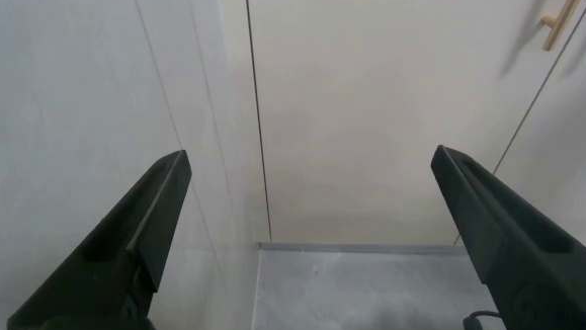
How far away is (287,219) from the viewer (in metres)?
0.652

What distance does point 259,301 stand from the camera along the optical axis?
721mm

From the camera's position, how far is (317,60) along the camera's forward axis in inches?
16.68

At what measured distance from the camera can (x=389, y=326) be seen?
0.690m

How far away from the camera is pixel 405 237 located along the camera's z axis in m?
0.696

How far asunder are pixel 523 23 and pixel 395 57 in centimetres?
15.5

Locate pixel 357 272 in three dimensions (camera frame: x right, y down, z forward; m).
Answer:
(0.153, 0.254, 0.779)

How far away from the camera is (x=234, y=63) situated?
0.429 meters

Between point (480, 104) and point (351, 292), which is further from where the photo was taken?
point (351, 292)

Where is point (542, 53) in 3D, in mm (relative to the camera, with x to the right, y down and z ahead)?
(319, -143, 428)

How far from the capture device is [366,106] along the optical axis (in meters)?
0.474

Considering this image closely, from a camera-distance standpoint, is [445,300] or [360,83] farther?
[445,300]

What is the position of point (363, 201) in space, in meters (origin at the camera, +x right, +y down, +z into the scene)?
(0.131, 0.068, 0.615)

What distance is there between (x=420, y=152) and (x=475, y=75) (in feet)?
0.458

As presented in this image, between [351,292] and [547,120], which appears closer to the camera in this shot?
[547,120]

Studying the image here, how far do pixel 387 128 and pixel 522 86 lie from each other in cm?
18.7

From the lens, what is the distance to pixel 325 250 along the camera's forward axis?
80.4cm

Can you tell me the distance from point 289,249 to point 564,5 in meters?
0.652

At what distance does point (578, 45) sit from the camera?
412 millimetres

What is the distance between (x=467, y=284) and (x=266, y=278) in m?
0.463

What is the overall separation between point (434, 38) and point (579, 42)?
18.0cm
